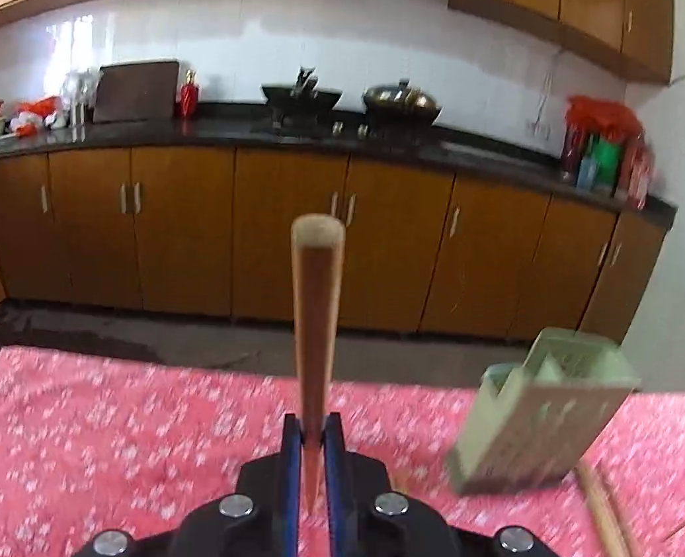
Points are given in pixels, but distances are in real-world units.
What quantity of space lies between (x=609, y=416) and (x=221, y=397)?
37.6 cm

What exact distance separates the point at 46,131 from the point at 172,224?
961 millimetres

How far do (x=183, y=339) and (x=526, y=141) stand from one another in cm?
190.3

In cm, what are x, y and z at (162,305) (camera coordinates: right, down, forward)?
(-73.0, 9.7, 153.9)

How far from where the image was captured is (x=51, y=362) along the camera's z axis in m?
0.38

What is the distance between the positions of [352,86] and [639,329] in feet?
6.05

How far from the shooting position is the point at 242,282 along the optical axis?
59.89 inches

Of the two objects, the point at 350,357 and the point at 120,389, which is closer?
the point at 120,389

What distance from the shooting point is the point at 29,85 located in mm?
1544

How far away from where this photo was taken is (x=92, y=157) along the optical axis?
4.121ft

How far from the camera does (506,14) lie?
1453mm

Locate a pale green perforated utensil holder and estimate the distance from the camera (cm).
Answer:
(539, 419), 27.6 cm

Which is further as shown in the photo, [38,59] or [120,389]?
[38,59]

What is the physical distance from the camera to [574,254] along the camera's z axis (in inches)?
61.03

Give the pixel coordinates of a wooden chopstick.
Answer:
(316,319)

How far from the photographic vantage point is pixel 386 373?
149.7 cm

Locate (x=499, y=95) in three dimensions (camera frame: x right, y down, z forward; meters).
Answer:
(0.796, -0.936, 1.802)

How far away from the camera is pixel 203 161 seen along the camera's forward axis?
4.307 ft

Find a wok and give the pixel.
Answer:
[301,98]

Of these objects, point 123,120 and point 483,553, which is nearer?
point 483,553

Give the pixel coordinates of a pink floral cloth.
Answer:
(83, 458)
